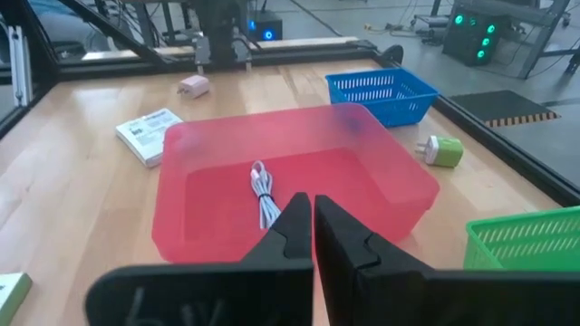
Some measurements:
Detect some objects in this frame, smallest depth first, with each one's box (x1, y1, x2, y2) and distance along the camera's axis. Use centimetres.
green plastic basket: [464, 206, 580, 271], 27.4 cm
red plastic bin: [152, 103, 439, 263], 33.6 cm
white cable: [250, 161, 281, 229], 35.5 cm
green charger: [418, 136, 464, 168], 38.7 cm
white box: [116, 109, 183, 168], 43.1 cm
pink charger: [178, 75, 209, 99], 54.9 cm
blue plastic basket: [326, 68, 439, 127], 55.0 cm
black floor mat: [450, 91, 560, 127], 240.2 cm
black computer tower: [248, 10, 283, 41], 259.4 cm
black computer tower: [443, 7, 509, 66], 307.6 cm

